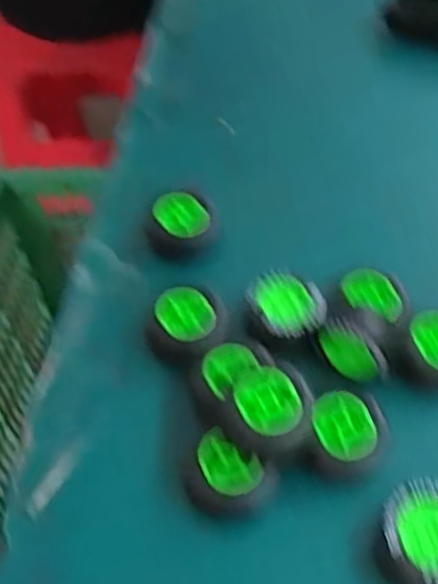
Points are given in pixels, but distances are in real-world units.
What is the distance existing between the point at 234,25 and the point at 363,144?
0.19m

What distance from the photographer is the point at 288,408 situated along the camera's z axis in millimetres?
364

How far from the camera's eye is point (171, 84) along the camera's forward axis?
668 mm

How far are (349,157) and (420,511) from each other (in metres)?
0.40

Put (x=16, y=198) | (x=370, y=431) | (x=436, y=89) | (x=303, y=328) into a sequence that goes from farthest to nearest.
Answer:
(x=16, y=198) > (x=436, y=89) > (x=303, y=328) > (x=370, y=431)

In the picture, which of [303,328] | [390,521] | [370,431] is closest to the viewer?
[390,521]

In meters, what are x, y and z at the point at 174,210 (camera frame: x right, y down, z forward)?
(-0.029, -0.054, 0.484)

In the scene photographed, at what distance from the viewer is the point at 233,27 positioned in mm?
727

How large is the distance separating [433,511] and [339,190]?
1.245ft

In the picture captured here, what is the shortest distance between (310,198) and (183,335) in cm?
28.7

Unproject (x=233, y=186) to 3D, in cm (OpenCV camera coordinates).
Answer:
(1.4, -9.3, 64.3)

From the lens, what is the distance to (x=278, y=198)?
2.206 feet

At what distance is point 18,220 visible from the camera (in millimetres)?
1020

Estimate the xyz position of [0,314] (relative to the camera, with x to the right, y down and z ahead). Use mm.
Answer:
(-293, 31, 1008)

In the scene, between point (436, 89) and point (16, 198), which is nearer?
point (436, 89)

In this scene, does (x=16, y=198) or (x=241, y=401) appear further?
(x=16, y=198)

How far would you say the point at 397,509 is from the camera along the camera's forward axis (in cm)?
33.9

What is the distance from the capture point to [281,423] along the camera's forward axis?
355mm

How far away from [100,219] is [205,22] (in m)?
0.32

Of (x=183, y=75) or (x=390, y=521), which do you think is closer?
(x=390, y=521)

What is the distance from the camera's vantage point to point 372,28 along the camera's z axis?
0.66 meters

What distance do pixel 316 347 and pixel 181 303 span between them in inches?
3.34

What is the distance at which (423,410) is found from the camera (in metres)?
0.49
